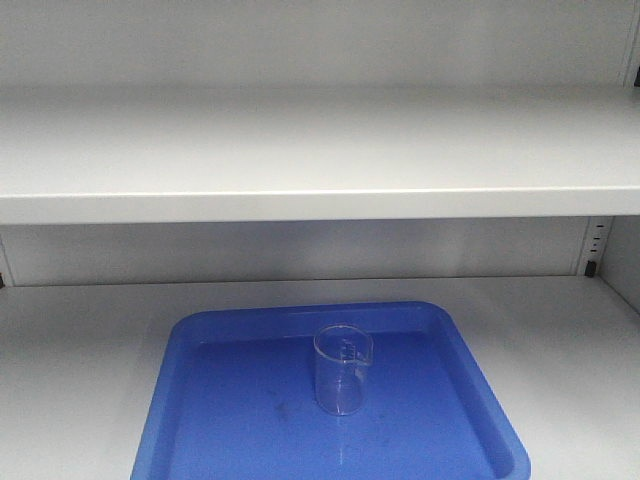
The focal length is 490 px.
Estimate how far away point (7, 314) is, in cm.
64.5
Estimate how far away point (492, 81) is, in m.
0.633
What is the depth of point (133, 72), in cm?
60.9
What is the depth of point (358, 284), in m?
0.721
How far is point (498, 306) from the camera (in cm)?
67.5
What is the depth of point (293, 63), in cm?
61.0
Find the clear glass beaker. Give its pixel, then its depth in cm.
(340, 377), 53.1 cm
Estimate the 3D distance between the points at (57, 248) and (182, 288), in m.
0.184
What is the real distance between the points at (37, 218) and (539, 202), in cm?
30.3
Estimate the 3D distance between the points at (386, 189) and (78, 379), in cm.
43.4
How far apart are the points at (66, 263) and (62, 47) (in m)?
0.299
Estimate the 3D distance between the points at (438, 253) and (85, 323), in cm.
49.6
